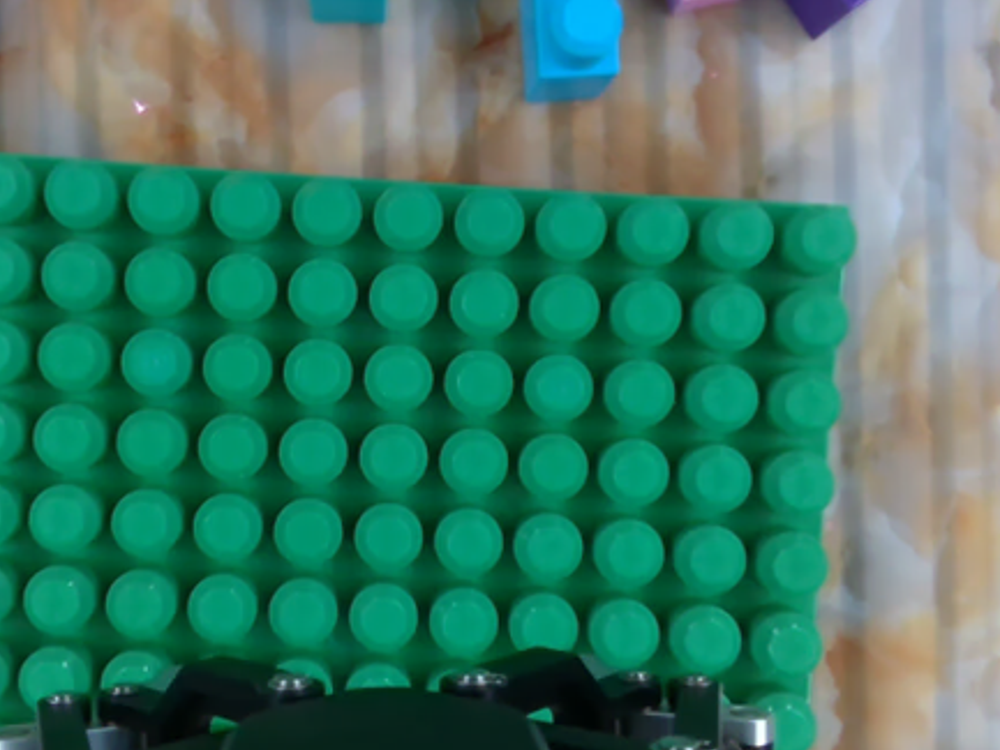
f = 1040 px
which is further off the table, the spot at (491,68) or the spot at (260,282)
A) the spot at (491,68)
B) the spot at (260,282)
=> B
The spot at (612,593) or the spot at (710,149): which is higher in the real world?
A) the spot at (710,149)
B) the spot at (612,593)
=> B
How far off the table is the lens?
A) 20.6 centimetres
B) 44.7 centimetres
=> B
